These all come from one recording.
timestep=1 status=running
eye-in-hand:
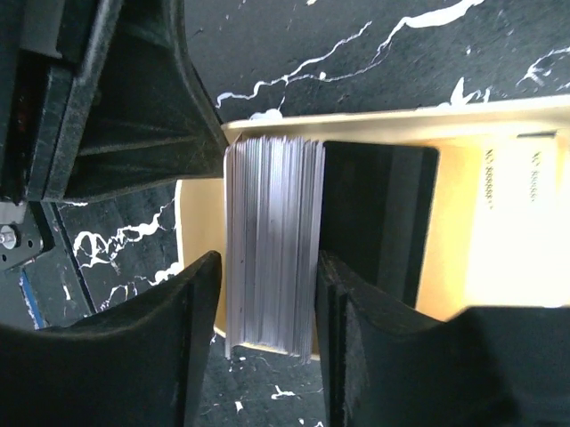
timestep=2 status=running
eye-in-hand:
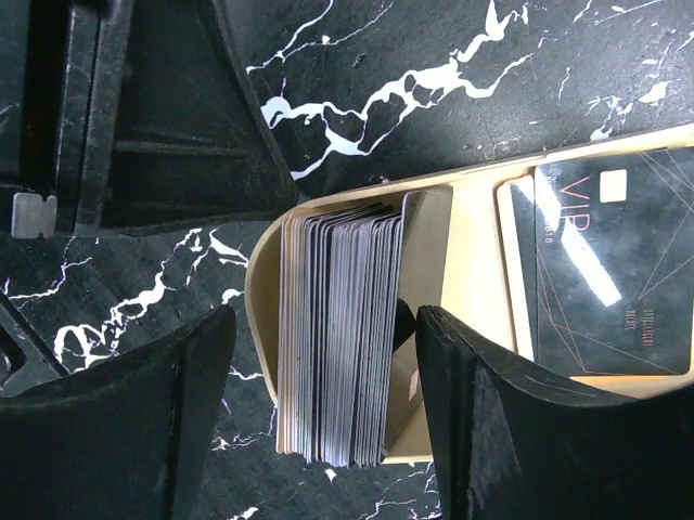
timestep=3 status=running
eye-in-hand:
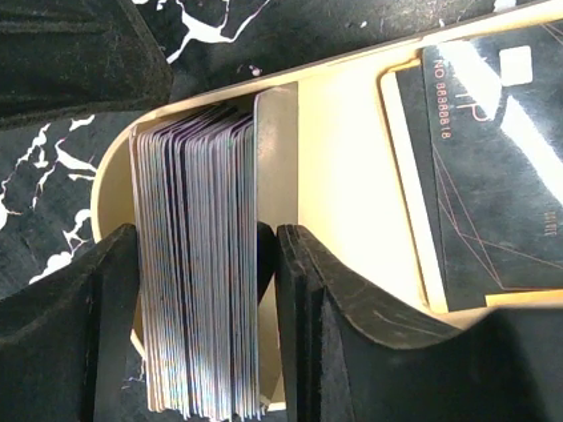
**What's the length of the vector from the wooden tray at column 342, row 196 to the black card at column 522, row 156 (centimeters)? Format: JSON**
{"estimate_cm": 5.7}

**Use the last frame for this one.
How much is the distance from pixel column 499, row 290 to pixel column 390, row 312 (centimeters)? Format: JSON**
{"estimate_cm": 11.2}

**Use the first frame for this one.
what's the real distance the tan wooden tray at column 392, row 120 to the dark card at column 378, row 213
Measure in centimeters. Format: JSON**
{"estimate_cm": 3.9}

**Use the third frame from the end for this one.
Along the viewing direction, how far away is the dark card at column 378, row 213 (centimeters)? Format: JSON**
{"estimate_cm": 14.4}

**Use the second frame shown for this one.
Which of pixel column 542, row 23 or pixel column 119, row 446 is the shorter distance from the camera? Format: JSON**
{"estimate": "pixel column 119, row 446"}

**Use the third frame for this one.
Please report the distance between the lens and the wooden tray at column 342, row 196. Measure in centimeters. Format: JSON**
{"estimate_cm": 18.4}

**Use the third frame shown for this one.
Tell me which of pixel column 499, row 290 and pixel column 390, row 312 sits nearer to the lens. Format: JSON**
{"estimate": "pixel column 390, row 312"}

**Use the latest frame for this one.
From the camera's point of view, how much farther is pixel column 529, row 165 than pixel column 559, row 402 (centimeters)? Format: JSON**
{"estimate_cm": 13.3}

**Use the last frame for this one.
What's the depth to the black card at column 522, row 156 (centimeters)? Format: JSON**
{"estimate_cm": 16.8}

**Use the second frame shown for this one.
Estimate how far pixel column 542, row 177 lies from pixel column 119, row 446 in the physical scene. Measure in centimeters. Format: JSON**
{"estimate_cm": 15.1}

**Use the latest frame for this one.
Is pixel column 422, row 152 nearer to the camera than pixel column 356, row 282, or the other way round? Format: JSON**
{"estimate": "pixel column 356, row 282"}

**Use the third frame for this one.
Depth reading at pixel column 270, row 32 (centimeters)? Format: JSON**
{"estimate_cm": 17.6}

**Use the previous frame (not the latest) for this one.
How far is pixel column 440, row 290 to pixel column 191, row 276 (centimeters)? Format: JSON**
{"estimate_cm": 11.9}

